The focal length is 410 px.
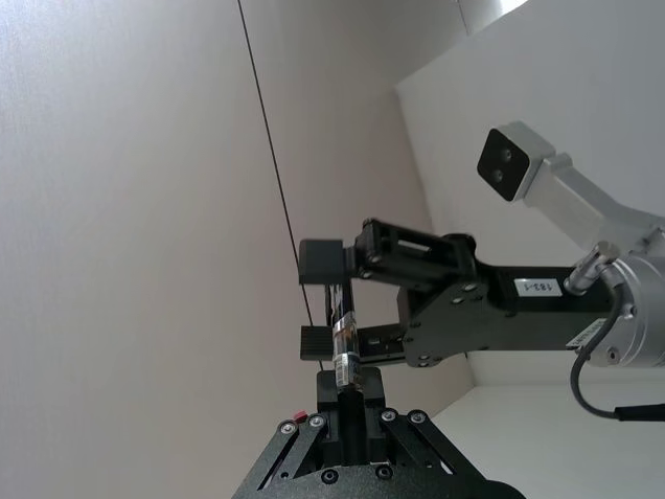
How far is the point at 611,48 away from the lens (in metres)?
0.621

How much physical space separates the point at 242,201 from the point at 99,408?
292 millimetres

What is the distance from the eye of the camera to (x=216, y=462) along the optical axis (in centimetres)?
44.5

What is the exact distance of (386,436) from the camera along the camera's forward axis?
0.146 metres

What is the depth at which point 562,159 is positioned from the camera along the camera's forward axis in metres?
0.262

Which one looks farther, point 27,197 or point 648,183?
point 648,183

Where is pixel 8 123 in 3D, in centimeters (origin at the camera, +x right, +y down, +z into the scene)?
(-30.7, -11.9, 38.6)

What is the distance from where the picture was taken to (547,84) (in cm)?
68.8

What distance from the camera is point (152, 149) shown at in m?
0.484

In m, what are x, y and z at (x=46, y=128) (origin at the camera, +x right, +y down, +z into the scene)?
(-0.287, -0.122, 0.409)

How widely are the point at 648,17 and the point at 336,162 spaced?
0.505 m

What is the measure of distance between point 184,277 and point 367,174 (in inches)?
16.65

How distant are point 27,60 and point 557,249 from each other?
780 millimetres

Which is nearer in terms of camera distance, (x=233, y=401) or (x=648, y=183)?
(x=233, y=401)

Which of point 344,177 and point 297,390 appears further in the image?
point 344,177

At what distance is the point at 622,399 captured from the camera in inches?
23.96

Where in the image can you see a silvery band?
[344,338]

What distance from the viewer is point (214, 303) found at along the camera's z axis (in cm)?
49.2
